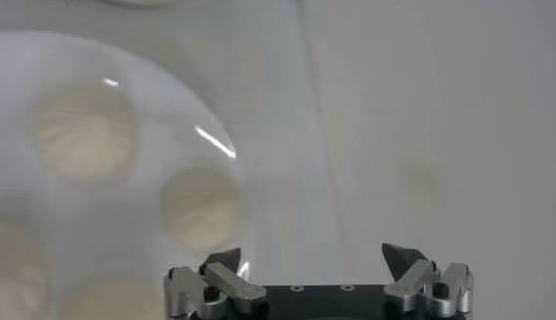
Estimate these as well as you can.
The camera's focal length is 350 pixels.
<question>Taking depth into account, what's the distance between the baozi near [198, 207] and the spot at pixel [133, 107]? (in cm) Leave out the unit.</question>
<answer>11.8</answer>
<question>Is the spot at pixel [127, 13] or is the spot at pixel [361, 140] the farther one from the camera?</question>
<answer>spot at pixel [361, 140]</answer>
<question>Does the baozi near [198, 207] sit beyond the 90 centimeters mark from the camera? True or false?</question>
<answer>False</answer>
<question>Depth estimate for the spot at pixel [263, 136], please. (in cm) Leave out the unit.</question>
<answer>46.5</answer>
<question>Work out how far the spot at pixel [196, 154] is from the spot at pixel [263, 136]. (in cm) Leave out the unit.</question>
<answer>11.4</answer>
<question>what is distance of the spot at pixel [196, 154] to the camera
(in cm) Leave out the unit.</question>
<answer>37.6</answer>
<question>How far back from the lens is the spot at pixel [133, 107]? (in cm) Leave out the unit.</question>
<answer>34.0</answer>
